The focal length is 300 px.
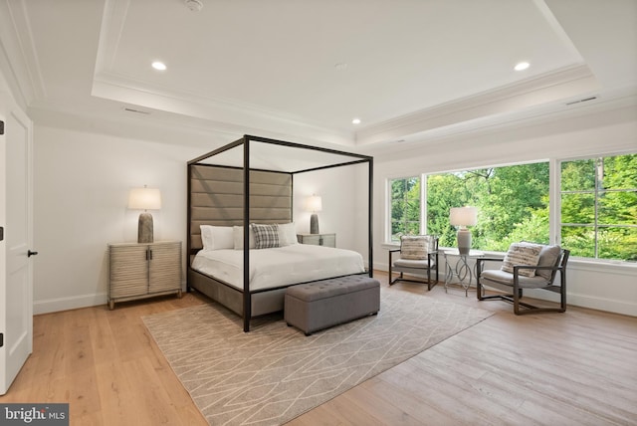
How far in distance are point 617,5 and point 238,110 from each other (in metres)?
4.13

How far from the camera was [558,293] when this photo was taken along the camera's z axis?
4.14 metres

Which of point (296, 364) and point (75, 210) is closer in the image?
point (296, 364)

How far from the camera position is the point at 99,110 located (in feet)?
12.9

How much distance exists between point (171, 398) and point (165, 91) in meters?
3.53

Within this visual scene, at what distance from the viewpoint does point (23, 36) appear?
2355 millimetres

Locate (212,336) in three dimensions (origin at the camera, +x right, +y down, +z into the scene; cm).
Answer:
(-107, 125, 307)

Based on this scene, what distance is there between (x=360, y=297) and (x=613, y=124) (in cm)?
390

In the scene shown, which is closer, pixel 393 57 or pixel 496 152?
pixel 393 57

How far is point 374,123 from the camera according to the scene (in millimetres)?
5582

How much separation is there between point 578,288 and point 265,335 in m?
4.18

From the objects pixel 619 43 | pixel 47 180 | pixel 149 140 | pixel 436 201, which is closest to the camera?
pixel 619 43

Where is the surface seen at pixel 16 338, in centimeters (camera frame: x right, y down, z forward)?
(-233, 97, 235)

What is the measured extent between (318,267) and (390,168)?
3.53 meters

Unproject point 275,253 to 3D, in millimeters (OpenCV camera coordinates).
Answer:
(-594, 553, 4176)

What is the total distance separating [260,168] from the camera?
5.61m

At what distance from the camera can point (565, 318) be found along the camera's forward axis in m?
3.67

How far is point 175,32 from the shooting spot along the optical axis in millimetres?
2689

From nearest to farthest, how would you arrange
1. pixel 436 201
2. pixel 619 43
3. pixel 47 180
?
pixel 619 43 < pixel 47 180 < pixel 436 201

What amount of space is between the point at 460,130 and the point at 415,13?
9.99 feet

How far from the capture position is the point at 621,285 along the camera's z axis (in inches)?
149

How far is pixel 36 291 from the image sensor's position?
3742 millimetres

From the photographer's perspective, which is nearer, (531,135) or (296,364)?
(296,364)
